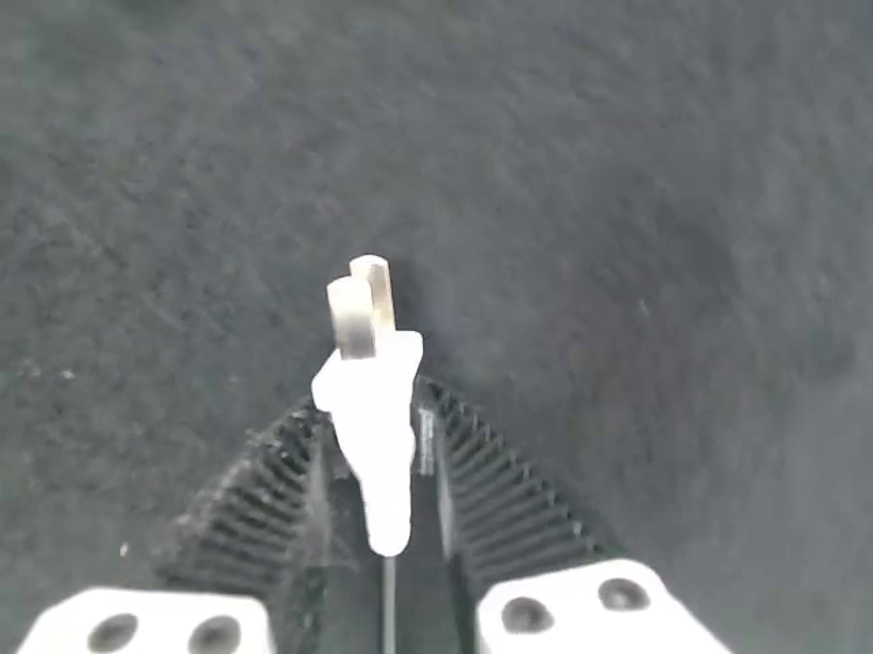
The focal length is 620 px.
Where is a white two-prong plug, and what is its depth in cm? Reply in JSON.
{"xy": [362, 384], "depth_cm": 10.7}
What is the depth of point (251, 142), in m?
0.104
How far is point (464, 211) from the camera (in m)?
0.117
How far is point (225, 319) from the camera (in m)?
0.110
